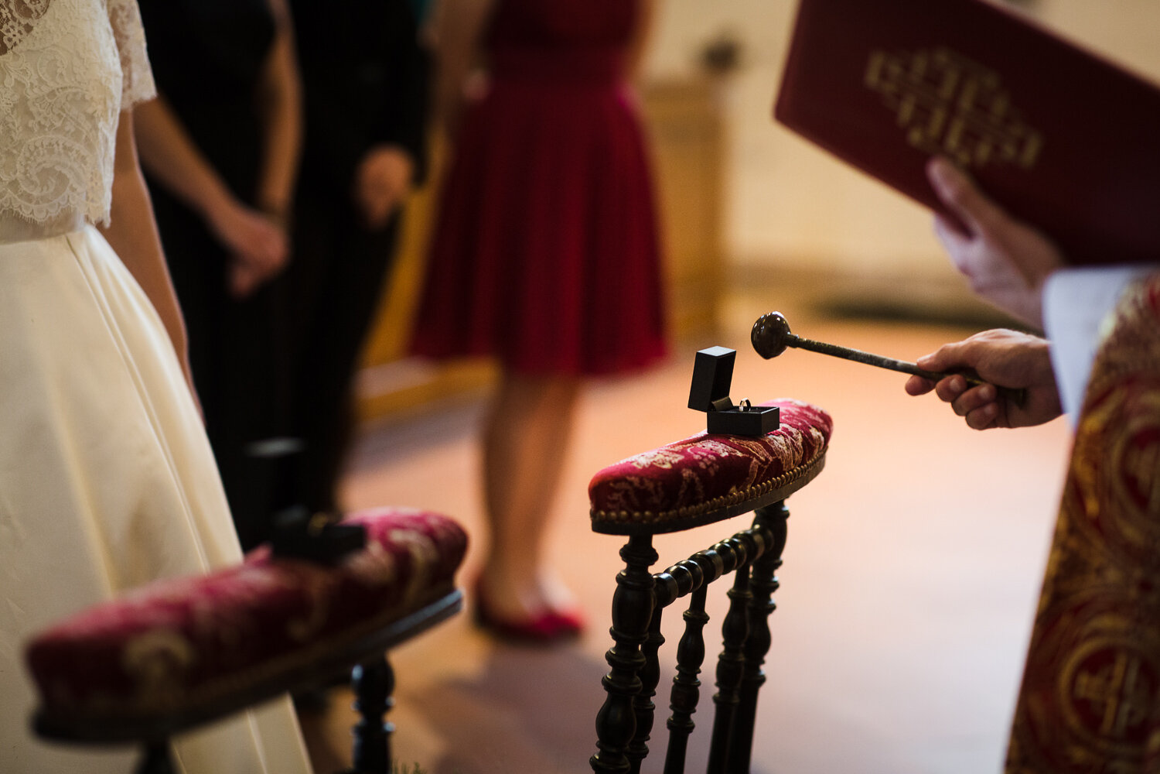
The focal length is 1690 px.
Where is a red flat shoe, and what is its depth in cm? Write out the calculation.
Pixel: (530, 625)
Opposite edges: (475, 618), (581, 630)
Apparent size = sqrt((581 - 475)**2 + (630 - 618)**2) = 107 px
Real size ~ 18.3 cm
Distance = focal length * real size / apparent size = 1690 * 18.3 / 107 = 289.0 cm
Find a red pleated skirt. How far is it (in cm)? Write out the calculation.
Pixel: (547, 234)
Opposite edges: (536, 373), (557, 78)
Apparent size = sqrt((557 - 536)**2 + (373 - 78)**2) = 296 px
Real size ~ 50.1 cm
Distance = focal length * real size / apparent size = 1690 * 50.1 / 296 = 286.0 cm
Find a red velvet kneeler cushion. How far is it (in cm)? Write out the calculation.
Pixel: (241, 623)
Opposite edges: (39, 690), (464, 546)
Apparent size = sqrt((464 - 39)**2 + (690 - 546)**2) = 449 px
Real size ~ 36.1 cm
Distance = focal length * real size / apparent size = 1690 * 36.1 / 449 = 135.9 cm
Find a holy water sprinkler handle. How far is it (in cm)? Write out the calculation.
Pixel: (782, 338)
Opposite edges: (754, 331), (1025, 395)
Apparent size = sqrt((1025 - 754)**2 + (395 - 331)**2) = 278 px
Real size ~ 26.5 cm
Distance = focal length * real size / apparent size = 1690 * 26.5 / 278 = 161.1 cm
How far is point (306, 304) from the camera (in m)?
2.702
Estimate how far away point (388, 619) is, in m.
1.444
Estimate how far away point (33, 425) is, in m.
1.688
